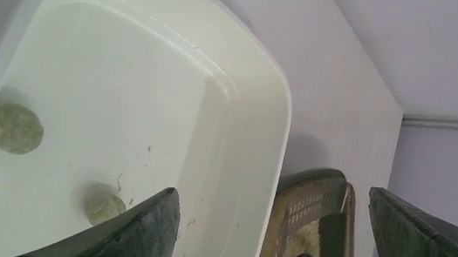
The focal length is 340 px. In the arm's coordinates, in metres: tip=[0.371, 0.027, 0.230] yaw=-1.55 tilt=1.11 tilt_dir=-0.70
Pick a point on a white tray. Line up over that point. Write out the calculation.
White tray: at (154, 93)
Spot straight below the gripper: (68, 155)
Gap right in the picture ≈ 0.085 m
Gap up in the picture ≈ 0.052 m
Picture right, in the arm's axes = (cos(yaw), sin(yaw)) = (cos(-1.55), sin(-1.55)) = (0.021, -1.000)
Picture up, in the arm's axes = (-sin(yaw), cos(yaw)) = (1.000, 0.021)
Move = gap right × picture right + gap up × picture up = 0.085 × (0.021, -1.000) + 0.052 × (1.000, 0.021) = (0.054, -0.084) m
Goal = tip + move = (0.371, 0.027) + (0.054, -0.084) = (0.425, -0.057) m
Distance to move = √(0.054² + (-0.084)²) = 0.100 m
Lined up already (within 0.02 m)? 0.100 ≥ 0.02, so no
